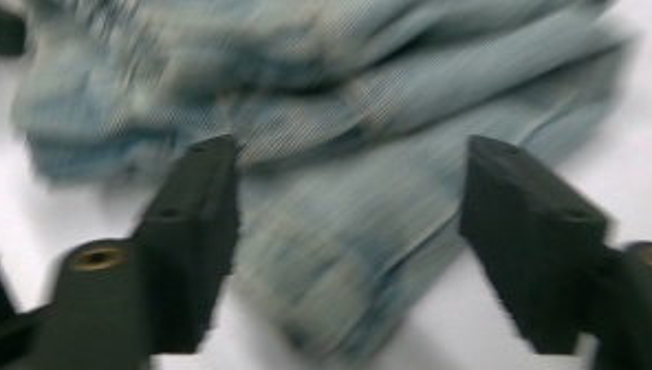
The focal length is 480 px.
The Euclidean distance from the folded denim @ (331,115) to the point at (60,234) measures 0.098 m.
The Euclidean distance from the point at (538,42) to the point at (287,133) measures 0.075 m.
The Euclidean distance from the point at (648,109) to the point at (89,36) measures 0.179 m.
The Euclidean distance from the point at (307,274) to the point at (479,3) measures 0.091 m.
